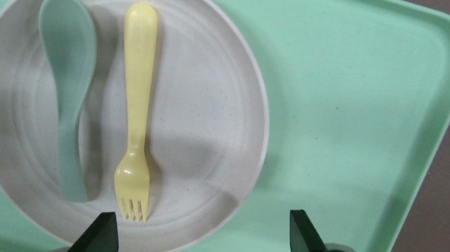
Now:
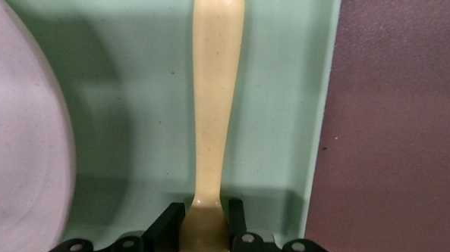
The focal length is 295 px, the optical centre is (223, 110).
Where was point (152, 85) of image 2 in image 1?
[325, 112]
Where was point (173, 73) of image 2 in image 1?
[342, 107]
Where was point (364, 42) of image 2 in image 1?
out of view
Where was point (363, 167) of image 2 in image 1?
[444, 194]
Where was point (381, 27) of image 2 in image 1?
out of view
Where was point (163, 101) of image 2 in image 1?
[329, 124]
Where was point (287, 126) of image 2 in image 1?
[404, 156]
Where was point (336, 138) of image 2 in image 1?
[432, 171]
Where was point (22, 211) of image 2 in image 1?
[200, 180]
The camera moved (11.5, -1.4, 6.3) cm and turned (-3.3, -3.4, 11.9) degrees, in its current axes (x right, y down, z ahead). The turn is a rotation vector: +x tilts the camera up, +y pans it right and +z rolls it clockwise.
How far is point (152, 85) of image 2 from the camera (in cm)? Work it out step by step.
In image 1: (325, 112)
Lens distortion: small
Corrected for the turn = (325, 112) rotated by (3.3, 3.4, -11.9) degrees = (342, 71)
Parallax in x = 342 - 152 = 190 px
Pixels from centre = 342 - 223 = 119 px
Depth = (focal length × move right - pixels from centre × move ahead) / parallax = (295 × 11.5 - 119 × 6.3) / 190 = (3392.5 - 749.7) / 190 = 2642.8 / 190 = 13.9 cm
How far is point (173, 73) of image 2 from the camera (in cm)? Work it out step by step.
In image 1: (342, 107)
Lens distortion: small
Corrected for the turn = (342, 107) rotated by (3.3, 3.4, -11.9) degrees = (358, 63)
Parallax in x = 358 - 173 = 185 px
Pixels from centre = 358 - 223 = 135 px
Depth = (focal length × move right - pixels from centre × move ahead) / parallax = (295 × 11.5 - 135 × 6.3) / 185 = (3392.5 - 850.5) / 185 = 2542 / 185 = 13.7 cm
